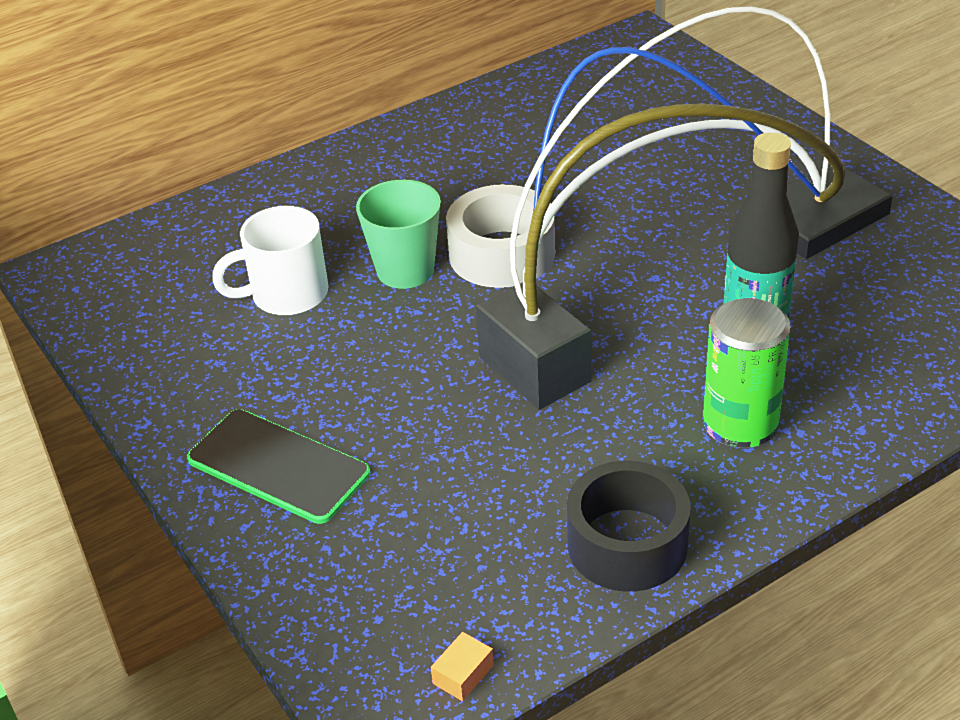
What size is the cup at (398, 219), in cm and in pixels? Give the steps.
Real size ≈ 10.8 cm
Edge pixels: (398, 180), (398, 287)
Size in the image = 287 - 180 = 107 px
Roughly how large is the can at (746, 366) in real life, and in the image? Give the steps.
Real size ≈ 13.3 cm
Edge pixels: (741, 447), (751, 298)
Size in the image = sqrt((751 - 741)^2 + (447 - 298)^2) = 149 px
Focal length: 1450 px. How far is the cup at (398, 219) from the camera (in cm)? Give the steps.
Depth = focal length * real size / size in the image = 1450 * 10.8 / 107 = 146.4 cm
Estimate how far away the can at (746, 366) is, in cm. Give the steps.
Depth = focal length * real size / size in the image = 1450 * 13.3 / 149 = 129.4 cm
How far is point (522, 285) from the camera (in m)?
1.34
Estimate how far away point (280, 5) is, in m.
1.54
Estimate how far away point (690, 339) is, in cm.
137.7
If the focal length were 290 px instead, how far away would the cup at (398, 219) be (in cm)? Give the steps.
Depth = focal length * real size / size in the image = 290 * 10.8 / 107 = 29.3 cm
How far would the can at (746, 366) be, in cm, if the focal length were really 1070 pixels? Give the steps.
Depth = focal length * real size / size in the image = 1070 * 13.3 / 149 = 95.5 cm
